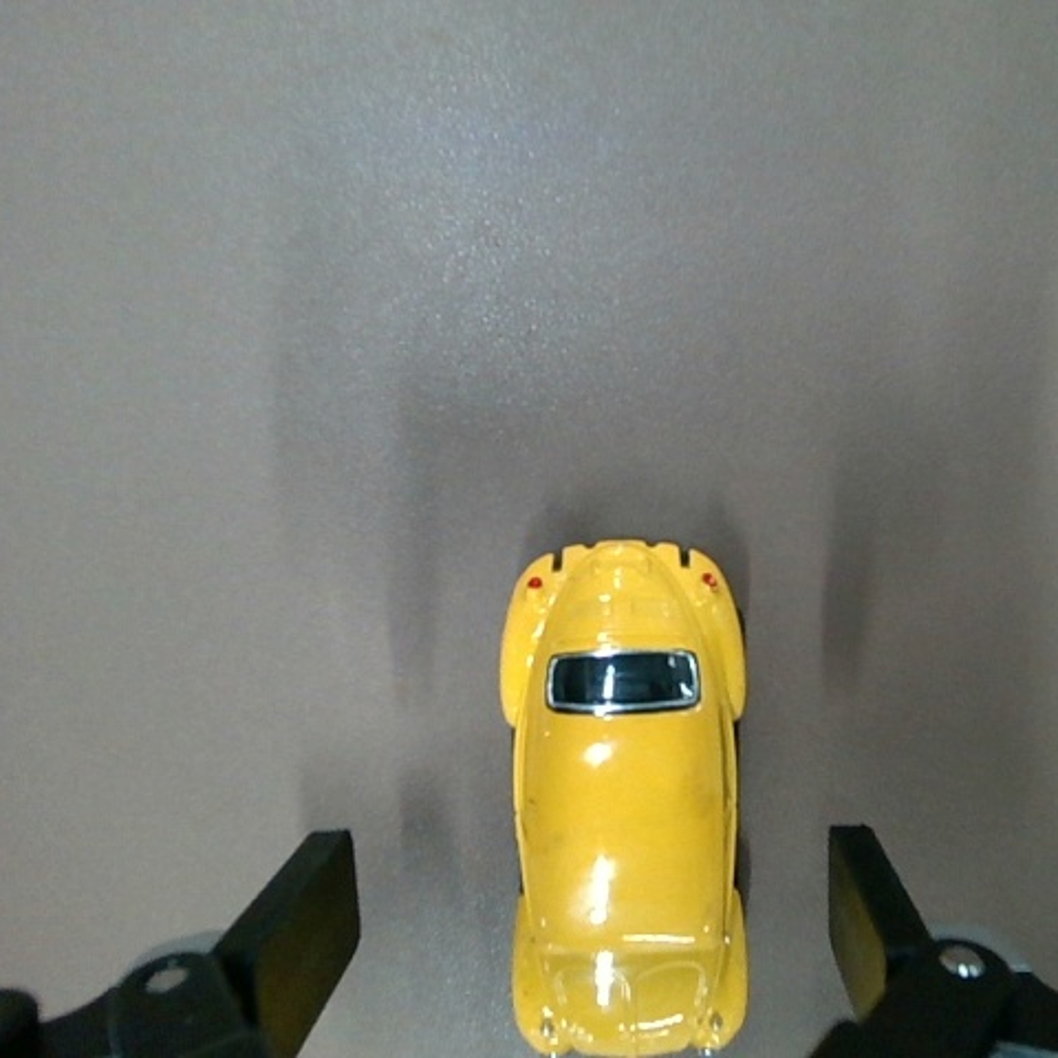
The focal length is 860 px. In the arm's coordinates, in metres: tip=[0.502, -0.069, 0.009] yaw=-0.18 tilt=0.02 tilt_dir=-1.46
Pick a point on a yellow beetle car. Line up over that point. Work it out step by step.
Yellow beetle car: at (624, 688)
Spot straight below the gripper: (595, 843)
Offset right in the picture ≈ 0.006 m
Offset up in the picture ≈ 0.033 m
Picture right, in the arm's axes = (cos(yaw), sin(yaw)) = (cos(-0.18), sin(-0.18)) = (0.984, -0.179)
Picture up, in the arm's axes = (-sin(yaw), cos(yaw)) = (0.179, 0.984)
Move = offset right * picture right + offset up * picture up = 0.006 * (0.984, -0.179) + 0.033 * (0.179, 0.984) = (0.012, 0.031) m
New position = tip + move = (0.502, -0.069) + (0.012, 0.031) = (0.514, -0.038) m
Distance to move = sqrt(0.012^2 + 0.031^2) = 0.033 m
Lined up already (within 0.02 m)? 0.033 >= 0.02, so no
